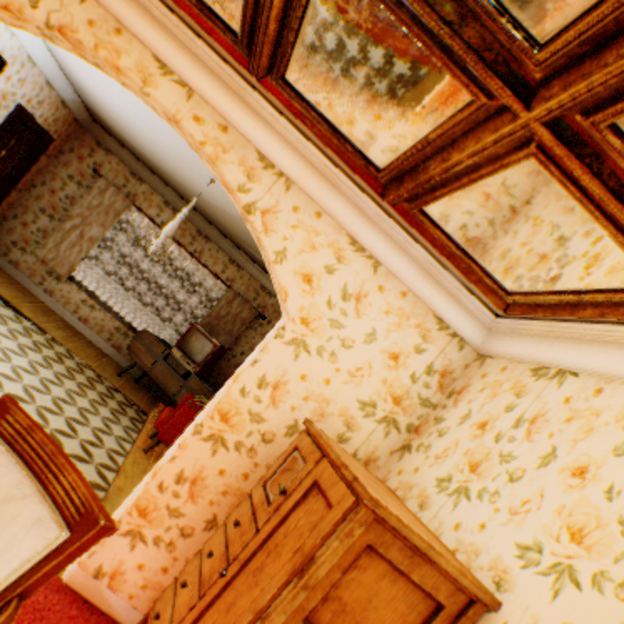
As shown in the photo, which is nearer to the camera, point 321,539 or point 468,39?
point 468,39

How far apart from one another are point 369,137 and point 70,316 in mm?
8581

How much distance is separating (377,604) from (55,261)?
935 cm

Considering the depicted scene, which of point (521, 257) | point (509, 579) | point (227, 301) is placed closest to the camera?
point (509, 579)

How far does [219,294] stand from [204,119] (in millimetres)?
7152

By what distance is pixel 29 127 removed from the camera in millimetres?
8203

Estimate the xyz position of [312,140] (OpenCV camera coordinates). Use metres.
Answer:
(-0.01, -1.03, 3.38)

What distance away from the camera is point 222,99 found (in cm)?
335

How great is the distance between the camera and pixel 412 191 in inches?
110

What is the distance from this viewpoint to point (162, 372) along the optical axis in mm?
8935

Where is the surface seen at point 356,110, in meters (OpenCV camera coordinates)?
(0.20, -0.94, 2.65)

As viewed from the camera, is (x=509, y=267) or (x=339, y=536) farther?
(x=509, y=267)

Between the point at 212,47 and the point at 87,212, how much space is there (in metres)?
7.41

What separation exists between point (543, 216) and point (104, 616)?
3417mm

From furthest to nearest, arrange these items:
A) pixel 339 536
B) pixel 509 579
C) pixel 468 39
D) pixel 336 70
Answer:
pixel 336 70 > pixel 509 579 > pixel 339 536 > pixel 468 39

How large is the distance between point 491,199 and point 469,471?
1378 mm

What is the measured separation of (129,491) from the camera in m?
5.28

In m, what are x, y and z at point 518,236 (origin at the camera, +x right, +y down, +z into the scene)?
(0.92, -0.33, 2.57)

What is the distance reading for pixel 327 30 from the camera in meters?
2.27

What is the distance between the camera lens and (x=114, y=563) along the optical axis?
130 inches

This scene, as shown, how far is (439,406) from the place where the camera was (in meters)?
3.63

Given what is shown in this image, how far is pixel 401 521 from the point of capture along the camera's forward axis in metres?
1.97

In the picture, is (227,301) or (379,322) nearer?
(379,322)
